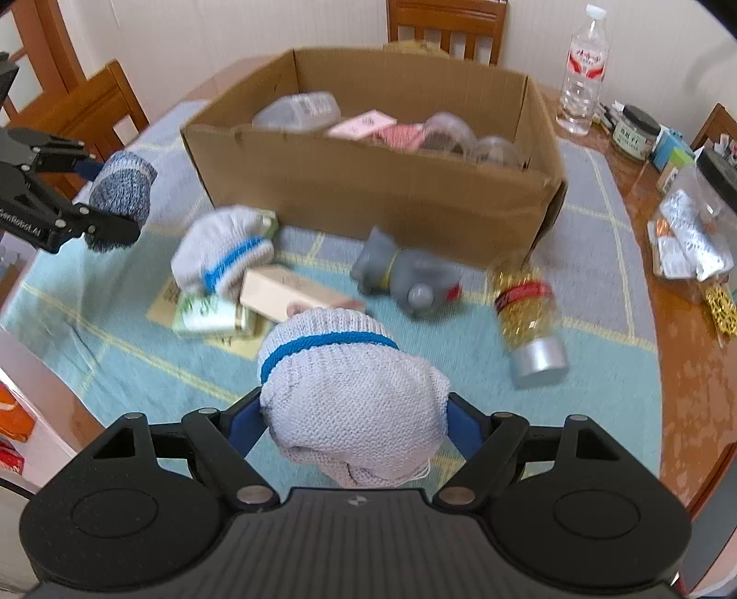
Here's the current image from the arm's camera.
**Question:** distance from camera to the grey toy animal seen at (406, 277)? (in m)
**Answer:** 0.212 m

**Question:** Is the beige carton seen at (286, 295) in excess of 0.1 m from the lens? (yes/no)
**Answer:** yes

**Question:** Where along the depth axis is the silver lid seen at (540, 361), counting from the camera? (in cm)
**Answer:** 18.4 cm

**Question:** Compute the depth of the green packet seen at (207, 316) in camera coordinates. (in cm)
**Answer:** 22.8 cm

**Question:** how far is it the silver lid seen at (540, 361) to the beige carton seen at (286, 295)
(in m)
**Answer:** 0.161 m

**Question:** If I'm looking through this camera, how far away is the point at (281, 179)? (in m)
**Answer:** 0.236 m

